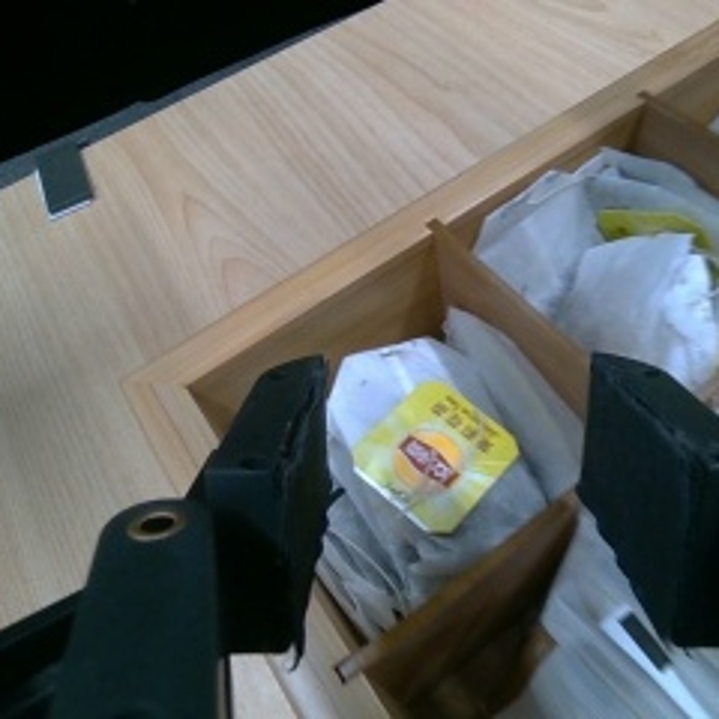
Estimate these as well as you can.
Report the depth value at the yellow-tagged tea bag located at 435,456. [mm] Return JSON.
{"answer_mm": 143}
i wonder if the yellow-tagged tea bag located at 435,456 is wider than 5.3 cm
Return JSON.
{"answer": false}
